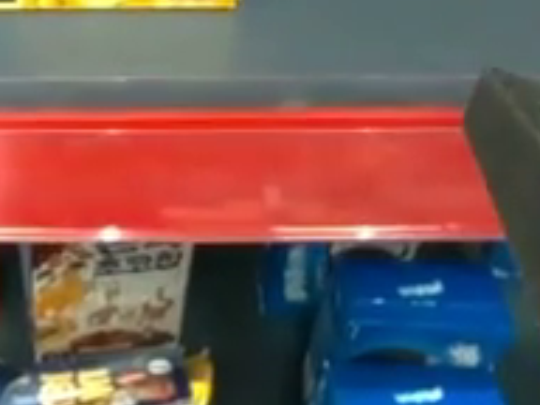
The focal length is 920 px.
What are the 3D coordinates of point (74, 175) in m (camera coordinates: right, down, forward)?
(-0.056, -0.008, 0.261)

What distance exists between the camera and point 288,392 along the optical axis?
2.181ft

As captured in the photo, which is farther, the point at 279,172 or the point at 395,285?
the point at 395,285

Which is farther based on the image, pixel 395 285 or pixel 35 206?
pixel 395 285

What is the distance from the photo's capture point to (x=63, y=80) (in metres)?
0.255

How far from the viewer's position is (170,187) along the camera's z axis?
26.9cm

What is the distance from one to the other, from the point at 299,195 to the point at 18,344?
1.382ft

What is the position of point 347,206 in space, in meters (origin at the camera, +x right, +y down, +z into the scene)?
(0.021, 0.001, 0.286)

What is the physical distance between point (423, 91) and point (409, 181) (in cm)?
2.6

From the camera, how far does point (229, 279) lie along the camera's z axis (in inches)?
27.66

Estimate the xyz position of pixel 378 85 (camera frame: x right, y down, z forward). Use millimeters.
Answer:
(30, -34, 279)

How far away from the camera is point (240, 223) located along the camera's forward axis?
281 mm

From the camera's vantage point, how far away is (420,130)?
279 mm

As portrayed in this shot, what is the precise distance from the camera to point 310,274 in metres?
0.670

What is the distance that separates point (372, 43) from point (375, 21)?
0.037ft

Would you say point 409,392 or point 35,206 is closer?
point 35,206

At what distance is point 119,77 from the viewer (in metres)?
0.259

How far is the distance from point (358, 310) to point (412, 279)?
0.040 meters

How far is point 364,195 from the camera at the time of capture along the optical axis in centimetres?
28.5

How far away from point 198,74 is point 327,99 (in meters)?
0.038

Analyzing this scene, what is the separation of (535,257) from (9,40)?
0.609 ft
